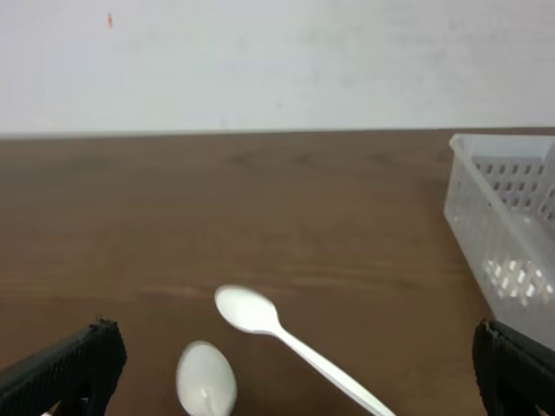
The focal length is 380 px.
Which one's nearer, the spot at pixel (10, 378) or the spot at pixel (172, 322)?
the spot at pixel (10, 378)
Range to the spot at pixel (202, 21), in centimetres?
approximately 50.1 cm
Is the spot at pixel (324, 125) set back farther from the camera than the spot at pixel (161, 255)?
yes
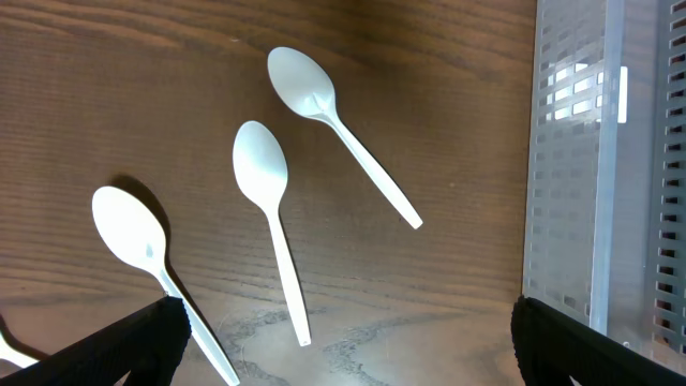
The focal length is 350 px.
Which one's nearer, the spot at pixel (651, 50) or the spot at pixel (532, 352)?
the spot at pixel (532, 352)
Range to the spot at pixel (63, 131), in centimetres?
approximately 24.1 cm
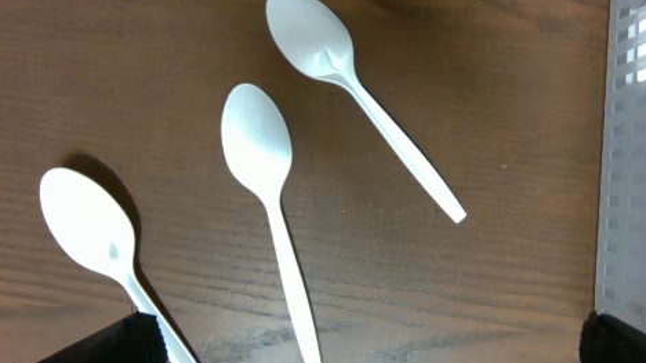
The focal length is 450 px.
Range to the spot at pixel (316, 131), in centimetres?
approximately 25.7 cm
